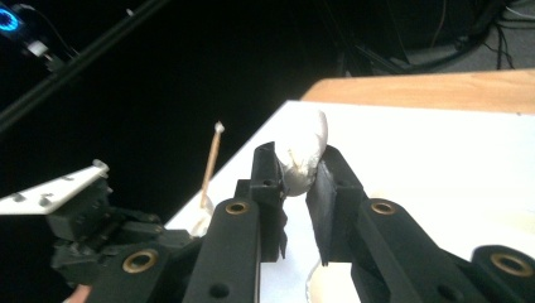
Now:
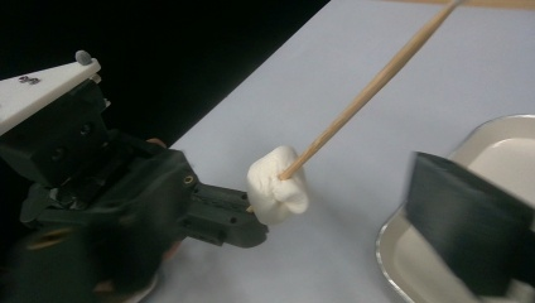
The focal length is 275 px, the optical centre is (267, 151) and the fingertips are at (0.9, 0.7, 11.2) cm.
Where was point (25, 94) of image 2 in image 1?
[66, 187]
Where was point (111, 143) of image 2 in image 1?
[110, 214]
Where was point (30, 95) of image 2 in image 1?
[69, 187]
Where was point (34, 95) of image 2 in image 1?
[71, 187]
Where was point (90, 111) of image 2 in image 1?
[100, 194]
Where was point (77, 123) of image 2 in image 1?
[93, 201]
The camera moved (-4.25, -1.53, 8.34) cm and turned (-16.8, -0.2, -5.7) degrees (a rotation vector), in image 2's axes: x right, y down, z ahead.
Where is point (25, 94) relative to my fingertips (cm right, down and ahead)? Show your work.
In image 1: (66, 187)
Lens distortion: small
With the camera's turn undone = (66, 187) rotated by (16.8, 0.2, 5.7) degrees = (66, 85)
Shift in x = 66 - 25 = 41 px
Pixels from centre = 66 - 267 = -201 px
Depth = (focal length * move right - pixels from centre * move ahead) / shift = (275 * (-4.25) - (-201) * 8.34) / 41 = (-1168.75 - (-1676.34)) / 41 = 507.59 / 41 = 12.4 cm
Right of the camera = (x - centre x) * depth / focal length = (25 - 267) * 12.4 / 275 = -10.9 cm
Down from the camera = (y - centre y) * depth / focal length = (94 - 151) * 12.4 / 275 = -2.6 cm
Offset = (right, down, depth) - fingertips = (-10.9, -2.6, 12.4) - (0.9, 0.7, 11.2) = (-11.8, -3.3, 1.2) cm
Between the fingers? no
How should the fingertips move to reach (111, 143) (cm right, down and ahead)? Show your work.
In image 1: (110, 214)
Lens distortion: too large to triangulate
Estimated depth ≈ 16.8 cm
Right of the camera = (x - centre x) * depth / focal length = (111 - 267) * 16.8 / 275 = -9.5 cm
Down from the camera = (y - centre y) * depth / focal length = (143 - 151) * 16.8 / 275 = -0.5 cm
Offset = (right, down, depth) - fingertips = (-9.5, -0.5, 16.8) - (0.9, 0.7, 11.2) = (-10.4, -1.2, 5.6) cm
Between the fingers? no
